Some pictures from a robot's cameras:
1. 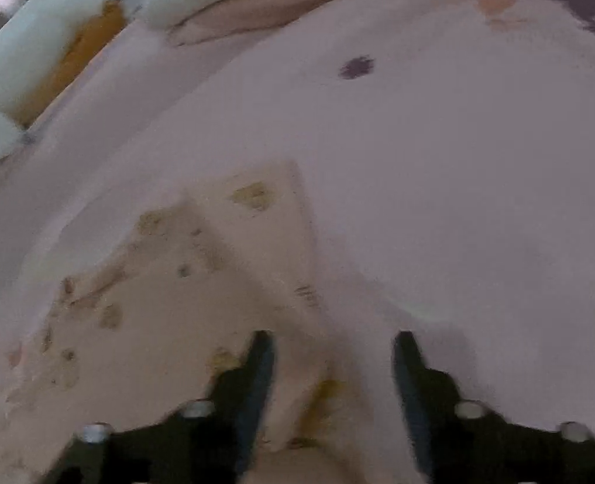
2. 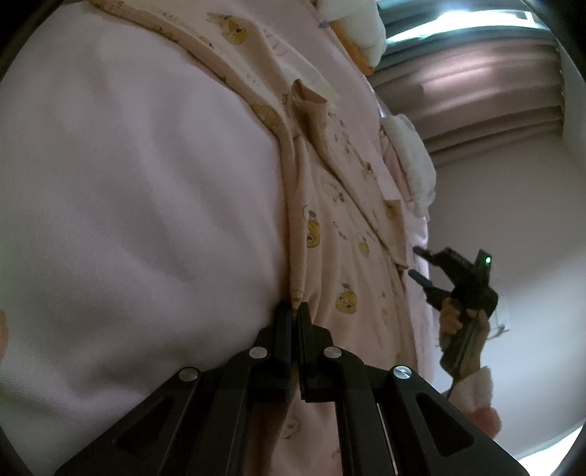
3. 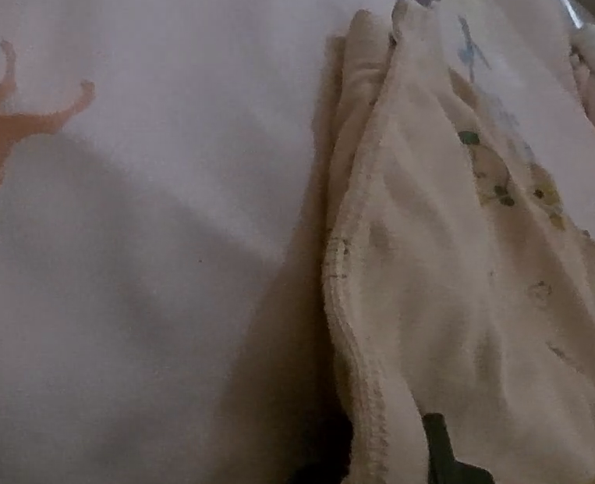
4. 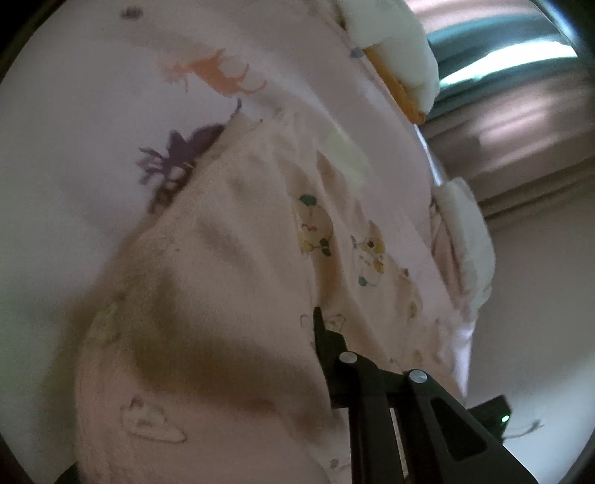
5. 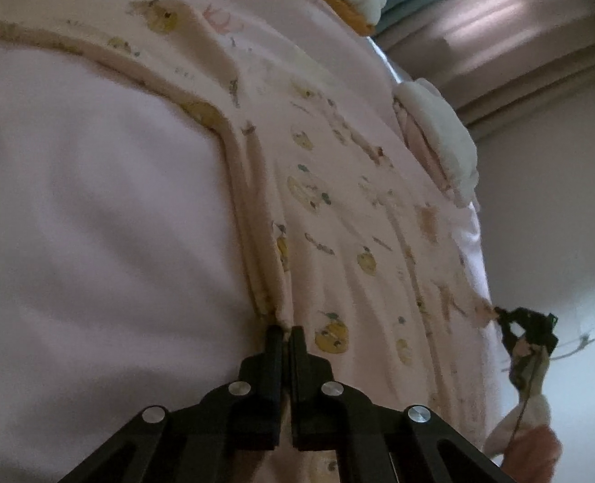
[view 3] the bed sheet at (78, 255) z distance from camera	9.0 cm
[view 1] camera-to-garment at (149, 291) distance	25.6 cm
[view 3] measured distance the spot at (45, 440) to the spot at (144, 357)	2.6 cm
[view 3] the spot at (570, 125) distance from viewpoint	46.2 cm
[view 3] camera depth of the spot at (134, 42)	12.3 cm
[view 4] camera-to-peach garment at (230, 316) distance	7.0 cm
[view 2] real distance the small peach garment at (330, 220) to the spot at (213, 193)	10.6 cm
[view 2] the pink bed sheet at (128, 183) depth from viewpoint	6.3 cm
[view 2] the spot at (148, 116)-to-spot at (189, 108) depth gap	2.1 cm
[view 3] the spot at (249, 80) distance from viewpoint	14.9 cm
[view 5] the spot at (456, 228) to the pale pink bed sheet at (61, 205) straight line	72.0 cm
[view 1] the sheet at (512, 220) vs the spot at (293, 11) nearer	the sheet at (512, 220)
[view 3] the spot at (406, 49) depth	18.3 cm
